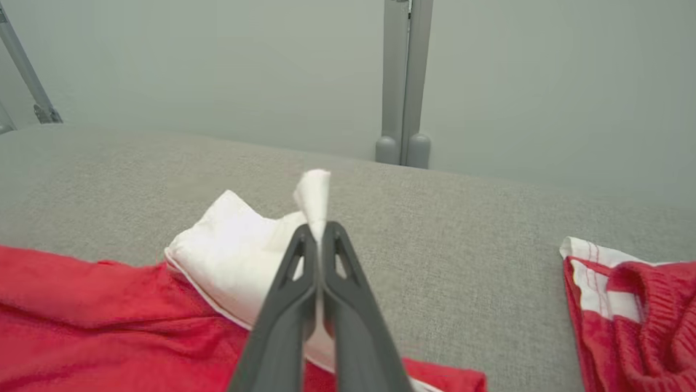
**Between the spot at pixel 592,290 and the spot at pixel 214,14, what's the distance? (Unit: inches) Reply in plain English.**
The segment joining the spot at pixel 592,290 and the spot at pixel 214,14 has a length of 26.8 inches.

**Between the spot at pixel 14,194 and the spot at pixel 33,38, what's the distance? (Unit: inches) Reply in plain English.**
The segment joining the spot at pixel 14,194 and the spot at pixel 33,38 has a length of 27.2 inches.

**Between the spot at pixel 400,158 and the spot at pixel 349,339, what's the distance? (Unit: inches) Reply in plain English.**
The segment joining the spot at pixel 400,158 and the spot at pixel 349,339 has a length of 25.2 inches.

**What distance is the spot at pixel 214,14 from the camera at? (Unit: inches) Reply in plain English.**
From where the picture was taken, the spot at pixel 214,14 is about 24.8 inches away.

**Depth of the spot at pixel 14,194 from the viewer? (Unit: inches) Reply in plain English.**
The spot at pixel 14,194 has a depth from the camera of 13.9 inches.

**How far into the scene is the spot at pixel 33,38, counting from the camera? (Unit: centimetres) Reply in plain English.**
Looking through the camera, the spot at pixel 33,38 is about 77.7 centimetres away.

